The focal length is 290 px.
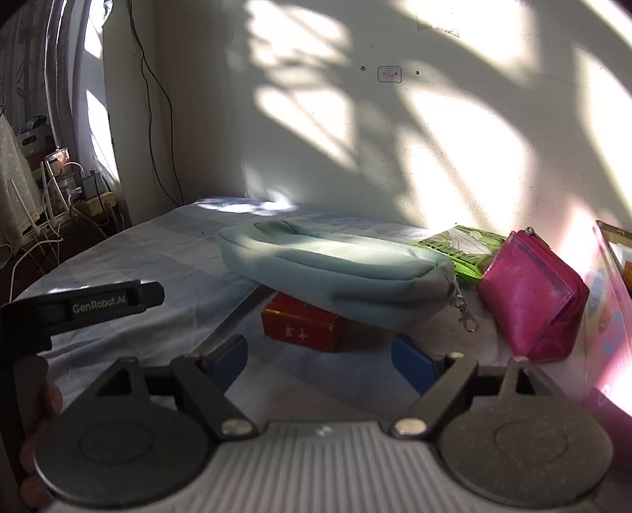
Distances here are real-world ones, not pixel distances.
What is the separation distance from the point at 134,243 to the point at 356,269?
1.341 ft

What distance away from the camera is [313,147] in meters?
0.444

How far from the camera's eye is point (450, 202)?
37.2 centimetres

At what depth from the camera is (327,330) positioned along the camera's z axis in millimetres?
194

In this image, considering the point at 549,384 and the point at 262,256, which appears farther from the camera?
the point at 262,256

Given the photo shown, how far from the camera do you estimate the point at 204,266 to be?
0.325 m

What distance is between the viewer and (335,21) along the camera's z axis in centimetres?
31.1

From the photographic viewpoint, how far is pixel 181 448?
0.150 feet

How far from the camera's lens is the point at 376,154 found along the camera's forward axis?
0.397 m

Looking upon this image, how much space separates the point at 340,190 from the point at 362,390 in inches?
13.77

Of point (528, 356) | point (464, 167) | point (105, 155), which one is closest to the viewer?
point (528, 356)

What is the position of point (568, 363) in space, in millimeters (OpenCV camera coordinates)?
(187, 70, 159)

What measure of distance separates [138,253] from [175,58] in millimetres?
480

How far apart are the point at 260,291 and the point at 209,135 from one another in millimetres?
453

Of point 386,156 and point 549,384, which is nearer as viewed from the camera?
point 549,384

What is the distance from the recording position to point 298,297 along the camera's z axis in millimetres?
207

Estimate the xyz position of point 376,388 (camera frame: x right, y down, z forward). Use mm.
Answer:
(33, 73, 173)

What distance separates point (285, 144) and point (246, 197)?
0.160 m

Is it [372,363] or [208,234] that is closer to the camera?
[372,363]

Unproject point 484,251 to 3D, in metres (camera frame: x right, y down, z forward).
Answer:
(0.167, -0.020, 0.275)

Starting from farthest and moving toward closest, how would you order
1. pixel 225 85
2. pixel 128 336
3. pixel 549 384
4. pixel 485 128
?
pixel 225 85, pixel 485 128, pixel 128 336, pixel 549 384

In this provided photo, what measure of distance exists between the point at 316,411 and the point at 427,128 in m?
0.354

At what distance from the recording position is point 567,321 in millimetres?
144
